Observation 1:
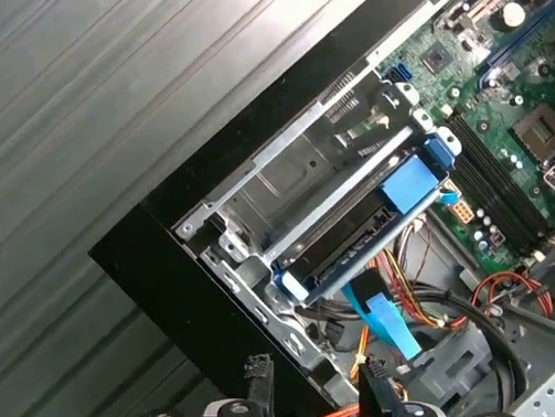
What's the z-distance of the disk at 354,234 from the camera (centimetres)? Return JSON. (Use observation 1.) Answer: {"estimate_cm": 23.4}
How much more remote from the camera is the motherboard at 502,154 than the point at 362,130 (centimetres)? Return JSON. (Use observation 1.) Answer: {"estimate_cm": 6.7}
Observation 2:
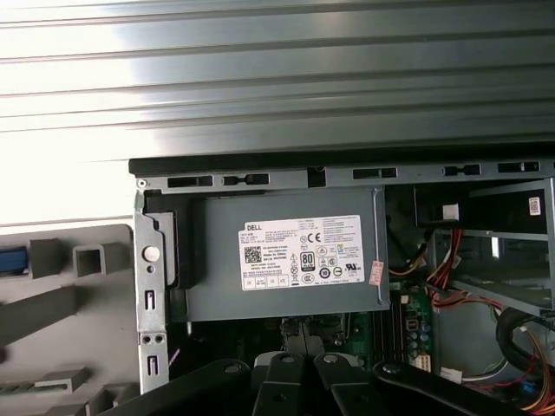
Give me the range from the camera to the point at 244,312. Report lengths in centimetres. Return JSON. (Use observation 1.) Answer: {"estimate_cm": 21.3}
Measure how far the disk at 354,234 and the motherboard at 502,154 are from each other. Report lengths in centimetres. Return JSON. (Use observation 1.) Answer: {"estimate_cm": 22.4}
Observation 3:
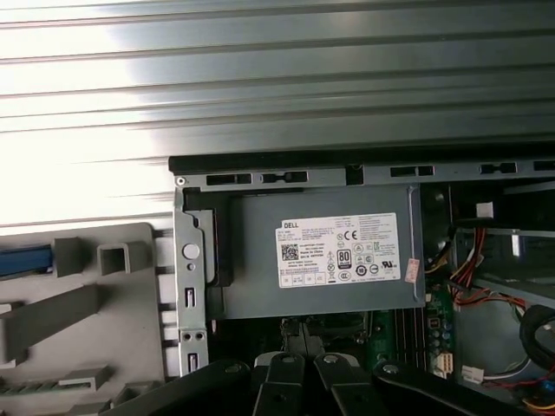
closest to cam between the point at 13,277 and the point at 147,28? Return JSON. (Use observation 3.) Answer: {"estimate": "point at 13,277"}
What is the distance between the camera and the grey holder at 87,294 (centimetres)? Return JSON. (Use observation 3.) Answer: {"estimate_cm": 34.1}
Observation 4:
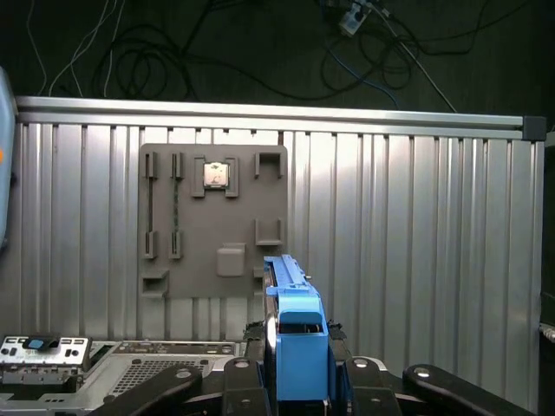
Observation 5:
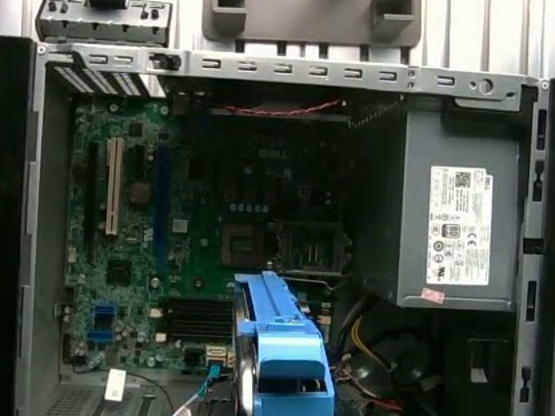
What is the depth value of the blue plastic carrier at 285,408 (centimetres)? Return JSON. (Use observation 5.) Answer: {"estimate_cm": 13.4}
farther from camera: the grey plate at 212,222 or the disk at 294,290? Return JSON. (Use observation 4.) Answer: {"estimate": "grey plate"}
